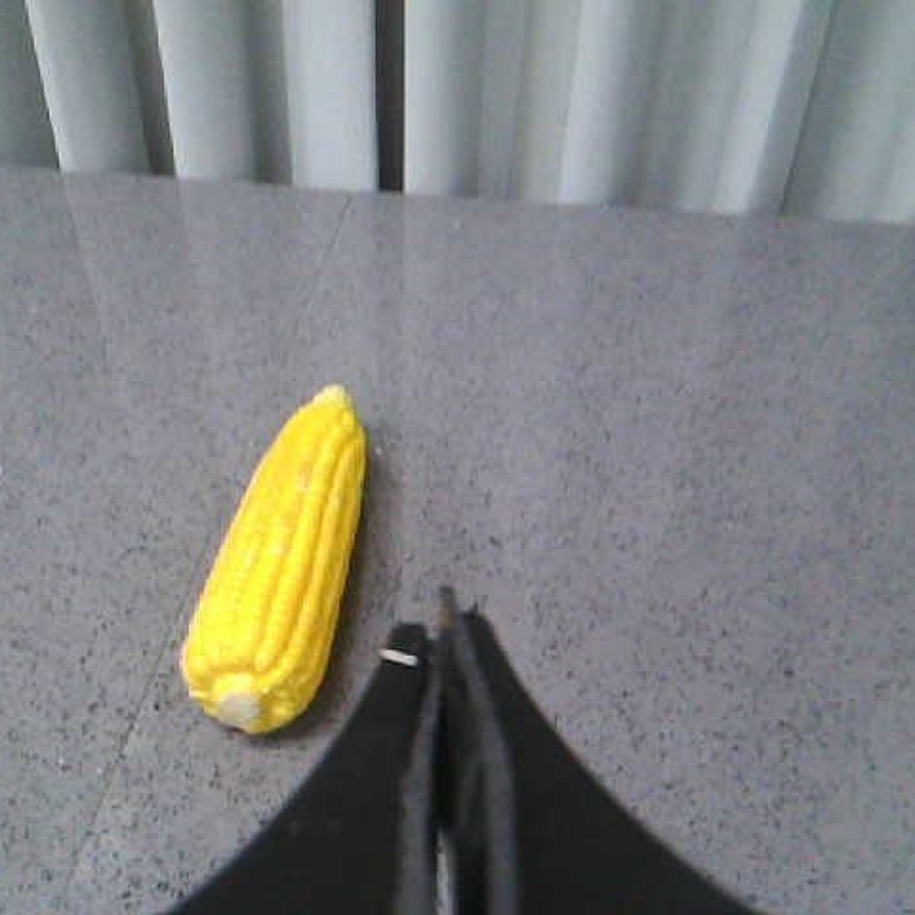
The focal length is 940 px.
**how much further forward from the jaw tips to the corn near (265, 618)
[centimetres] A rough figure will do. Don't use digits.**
Seventeen centimetres.

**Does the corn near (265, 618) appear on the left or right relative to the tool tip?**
Left.

